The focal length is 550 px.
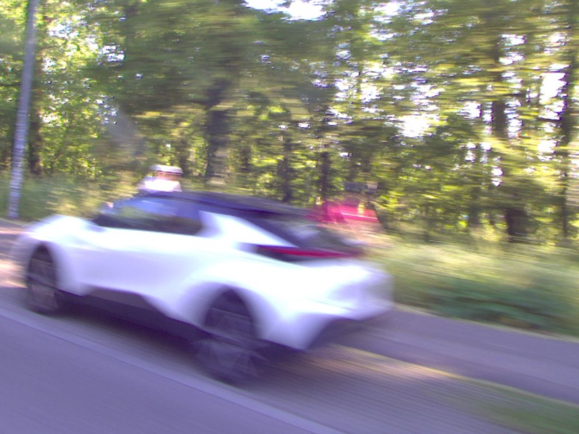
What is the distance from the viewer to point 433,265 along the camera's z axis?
362 inches

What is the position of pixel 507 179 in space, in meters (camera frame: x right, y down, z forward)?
(6.26, -1.05, 16.49)

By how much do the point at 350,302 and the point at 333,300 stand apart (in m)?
0.32

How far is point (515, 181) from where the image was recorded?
60.4 feet

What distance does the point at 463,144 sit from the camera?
20109 millimetres

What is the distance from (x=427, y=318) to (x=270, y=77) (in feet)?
16.2

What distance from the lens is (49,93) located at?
605 inches

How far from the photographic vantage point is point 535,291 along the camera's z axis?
8438 mm

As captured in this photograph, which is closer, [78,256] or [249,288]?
[249,288]

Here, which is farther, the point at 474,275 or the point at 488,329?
the point at 474,275

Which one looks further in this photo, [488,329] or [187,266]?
[488,329]

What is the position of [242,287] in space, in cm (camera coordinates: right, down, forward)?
(-40, 57, 463)

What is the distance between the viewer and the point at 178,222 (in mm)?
5184

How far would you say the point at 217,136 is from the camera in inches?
499

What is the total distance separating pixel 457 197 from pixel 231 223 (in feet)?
45.9

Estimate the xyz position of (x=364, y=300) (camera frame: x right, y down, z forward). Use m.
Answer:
(0.68, 0.73, 5.15)

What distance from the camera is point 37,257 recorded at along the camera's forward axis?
6.11 meters

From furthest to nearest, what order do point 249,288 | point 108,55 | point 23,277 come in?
point 108,55 > point 23,277 > point 249,288

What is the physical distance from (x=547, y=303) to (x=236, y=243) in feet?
17.9

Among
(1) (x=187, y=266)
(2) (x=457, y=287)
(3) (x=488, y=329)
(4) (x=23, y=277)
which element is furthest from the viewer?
(2) (x=457, y=287)

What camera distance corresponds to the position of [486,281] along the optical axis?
28.9 feet

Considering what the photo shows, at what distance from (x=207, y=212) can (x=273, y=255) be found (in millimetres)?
916

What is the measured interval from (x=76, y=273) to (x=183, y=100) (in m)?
7.00
